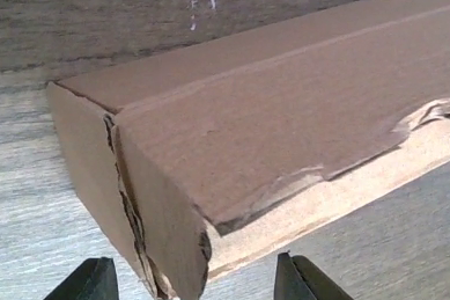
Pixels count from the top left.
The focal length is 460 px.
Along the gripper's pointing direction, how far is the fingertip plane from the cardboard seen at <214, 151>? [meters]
0.007
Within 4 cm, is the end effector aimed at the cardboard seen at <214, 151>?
yes
